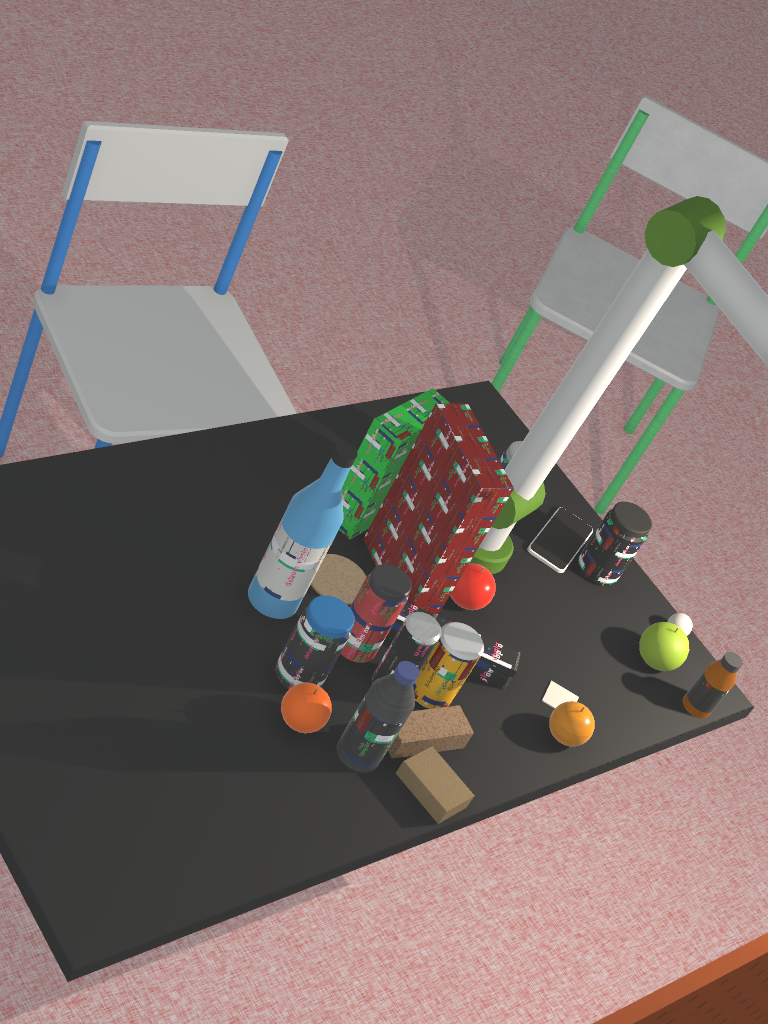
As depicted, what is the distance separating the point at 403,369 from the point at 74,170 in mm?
1412

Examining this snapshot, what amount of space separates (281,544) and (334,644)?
16.7cm

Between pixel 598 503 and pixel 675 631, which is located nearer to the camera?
pixel 675 631

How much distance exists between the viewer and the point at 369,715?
2181 mm

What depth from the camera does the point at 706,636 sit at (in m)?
4.073

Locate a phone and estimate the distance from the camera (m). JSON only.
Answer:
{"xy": [560, 540], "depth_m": 2.726}

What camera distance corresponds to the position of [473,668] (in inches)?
96.09

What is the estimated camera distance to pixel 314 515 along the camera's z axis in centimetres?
225.5

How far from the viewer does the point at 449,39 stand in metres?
5.759

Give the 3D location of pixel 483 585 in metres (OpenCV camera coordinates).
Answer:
(0.147, 0.109, 2.503)

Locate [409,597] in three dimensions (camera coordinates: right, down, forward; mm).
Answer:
(37, 124, 2452)

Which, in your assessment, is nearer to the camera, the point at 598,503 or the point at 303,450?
the point at 303,450

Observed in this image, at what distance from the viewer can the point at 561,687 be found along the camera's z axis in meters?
2.499

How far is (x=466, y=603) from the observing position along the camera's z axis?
2.509m

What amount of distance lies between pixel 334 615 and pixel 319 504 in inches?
5.87

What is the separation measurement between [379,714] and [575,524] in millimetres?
720

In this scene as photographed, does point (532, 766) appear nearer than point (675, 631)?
Yes

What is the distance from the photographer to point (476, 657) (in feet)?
7.563
